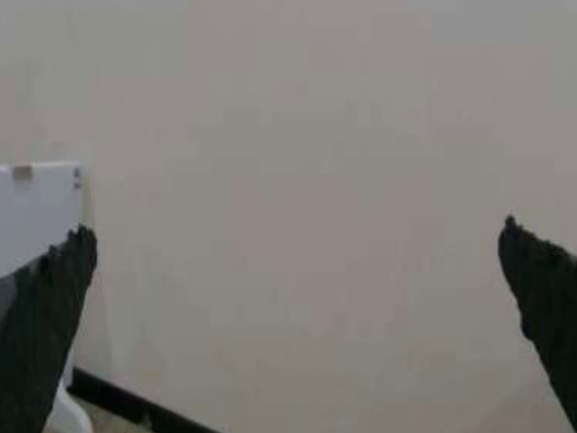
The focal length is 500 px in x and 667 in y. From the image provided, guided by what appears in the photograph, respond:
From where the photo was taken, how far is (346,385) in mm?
863

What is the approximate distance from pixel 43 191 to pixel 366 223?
561 mm

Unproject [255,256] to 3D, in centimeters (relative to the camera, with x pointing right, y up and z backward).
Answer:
(-6.1, -5.4, -88.2)

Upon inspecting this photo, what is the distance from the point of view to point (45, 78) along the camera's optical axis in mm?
964

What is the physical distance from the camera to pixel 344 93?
805 millimetres

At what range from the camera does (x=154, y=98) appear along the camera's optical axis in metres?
0.902

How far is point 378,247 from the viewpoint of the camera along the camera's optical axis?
32.20 inches

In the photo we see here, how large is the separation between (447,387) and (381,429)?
0.126 metres

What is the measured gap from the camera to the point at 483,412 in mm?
800

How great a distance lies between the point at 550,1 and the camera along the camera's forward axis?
70.9cm

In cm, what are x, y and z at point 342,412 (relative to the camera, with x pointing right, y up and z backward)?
(9.3, -25.8, -87.1)

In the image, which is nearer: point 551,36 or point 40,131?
point 551,36

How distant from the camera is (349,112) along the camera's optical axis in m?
0.806

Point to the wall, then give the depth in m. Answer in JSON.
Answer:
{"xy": [342, 84], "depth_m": 0.804}

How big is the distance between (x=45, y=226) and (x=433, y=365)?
0.698m

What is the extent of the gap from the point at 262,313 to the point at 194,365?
0.167 m
